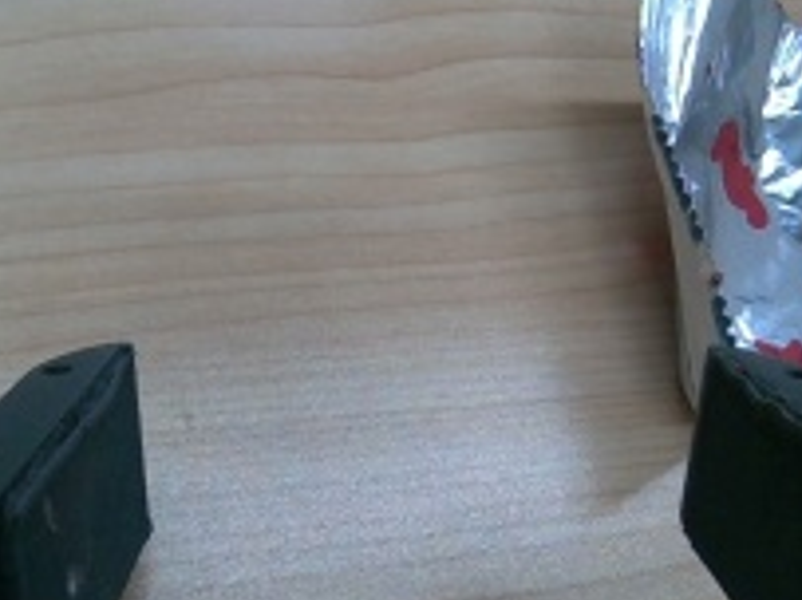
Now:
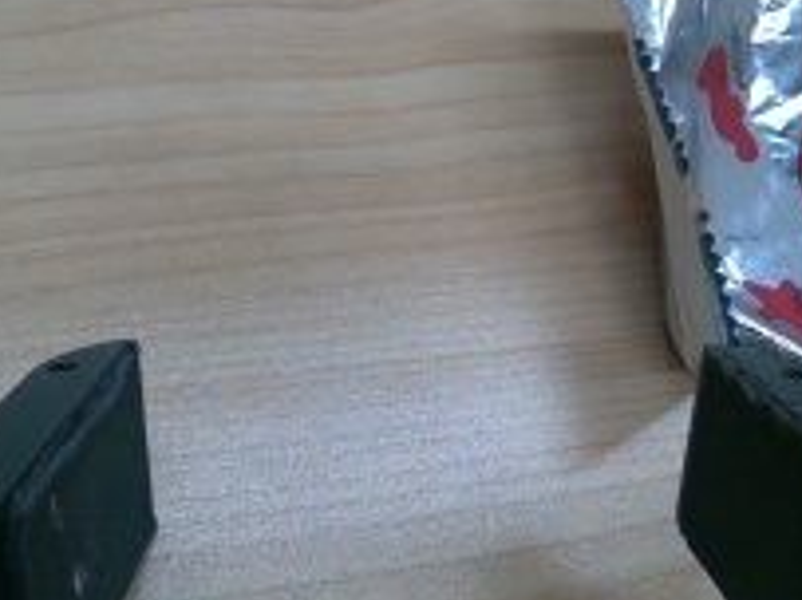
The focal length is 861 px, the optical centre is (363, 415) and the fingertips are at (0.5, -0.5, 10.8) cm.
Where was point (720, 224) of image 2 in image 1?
[731, 287]
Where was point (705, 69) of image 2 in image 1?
[718, 141]
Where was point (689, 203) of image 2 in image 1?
[702, 269]
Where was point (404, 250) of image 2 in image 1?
[435, 305]
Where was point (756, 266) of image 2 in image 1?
[766, 326]
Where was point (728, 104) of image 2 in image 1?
[740, 174]
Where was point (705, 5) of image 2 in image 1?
[718, 83]
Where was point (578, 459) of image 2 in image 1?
[595, 506]
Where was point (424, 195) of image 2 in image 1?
[453, 253]
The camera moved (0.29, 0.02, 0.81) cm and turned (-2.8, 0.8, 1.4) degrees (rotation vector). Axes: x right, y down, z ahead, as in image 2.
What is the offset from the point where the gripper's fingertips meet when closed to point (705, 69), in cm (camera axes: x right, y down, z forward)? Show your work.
Match in image 1: (718, 141)
Lens distortion: small
Without the rotation = (718, 141) rotated by (2.8, -0.8, -1.4) degrees = (703, 87)
Shift in y = 87 − 69 = 18 px
Pixels from centre = 87 − 415 = -328 px
Depth = (focal length × move down − pixels from centre × move ahead) / shift = (861 × 0.02 − (-328) × 0.81) / 18 = (17.22 − (-265.68)) / 18 = 282.9 / 18 = 15.7 cm
Right of the camera = (x − centre x) × depth / focal length = (705 − 363) × 15.7 / 861 = 6.2 cm
Down from the camera = (y − centre y) × depth / focal length = (69 − 415) × 15.7 / 861 = -6.3 cm
From the fingertips = (right, down, depth) − fingertips = (6.2, -6.3, 15.7) − (0.5, -0.5, 10.8) = (5.7, -5.8, 4.9) cm
If I closed now, would that point be between the fingertips? no
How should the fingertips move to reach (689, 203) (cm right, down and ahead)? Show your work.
Match in image 1: (702, 269)
Lens distortion: small
Without the rotation = (702, 269) rotated by (2.8, -0.8, -1.4) degrees = (687, 218)
Shift in y = 218 − 203 = 15 px
Pixels from centre = 218 − 415 = -197 px
Depth = (focal length × move down − pixels from centre × move ahead) / shift = (861 × 0.02 − (-197) × 0.81) / 15 = (17.22 − (-159.57)) / 15 = 176.79 / 15 = 11.8 cm
Right of the camera = (x − centre x) × depth / focal length = (689 − 363) × 11.8 / 861 = 4.5 cm
Down from the camera = (y − centre y) × depth / focal length = (203 − 415) × 11.8 / 861 = -2.9 cm
From the fingertips = (right, down, depth) − fingertips = (4.5, -2.9, 11.8) − (0.5, -0.5, 10.8) = (4.0, -2.4, 1.0) cm
If I closed now, would that point be between the fingertips? no
